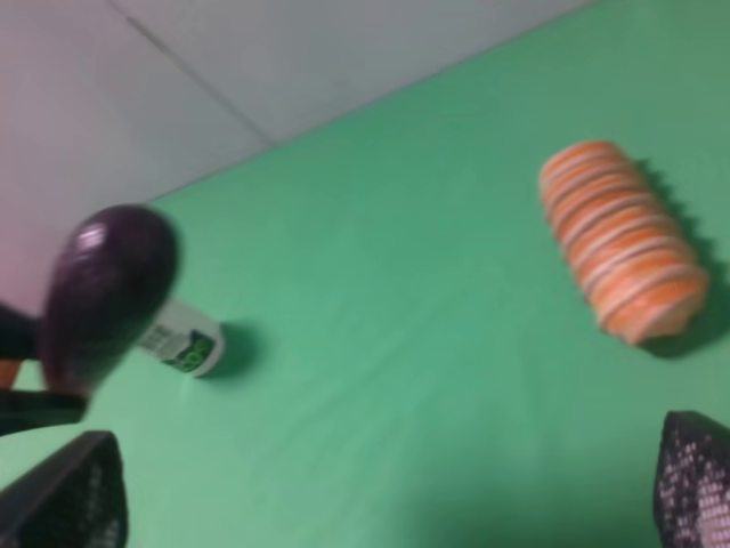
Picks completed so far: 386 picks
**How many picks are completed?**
386 picks

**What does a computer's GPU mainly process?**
Graphics and images

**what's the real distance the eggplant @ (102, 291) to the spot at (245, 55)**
18.5 inches or so.

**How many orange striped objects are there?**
There is one orange striped object.

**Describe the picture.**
A gripper holds a shiny dark purple object above a green surface where an orange and white striped object and a small white cylinder with a green marking lie.

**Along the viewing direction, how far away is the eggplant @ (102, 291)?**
Looks like 9.3 inches.

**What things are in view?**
A dark purple eggplant-like object, an orange and white striped object, a small white cylinder, and gripper parts

